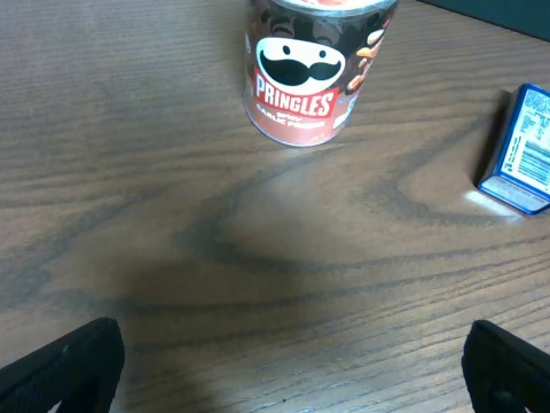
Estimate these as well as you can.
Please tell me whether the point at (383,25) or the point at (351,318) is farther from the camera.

It's the point at (351,318).

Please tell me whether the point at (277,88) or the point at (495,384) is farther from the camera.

It's the point at (277,88).

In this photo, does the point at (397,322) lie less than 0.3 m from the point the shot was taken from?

Yep

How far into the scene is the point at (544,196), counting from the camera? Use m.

The point at (544,196) sits about 0.202 m away.

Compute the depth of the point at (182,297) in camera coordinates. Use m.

Around 0.190 m.

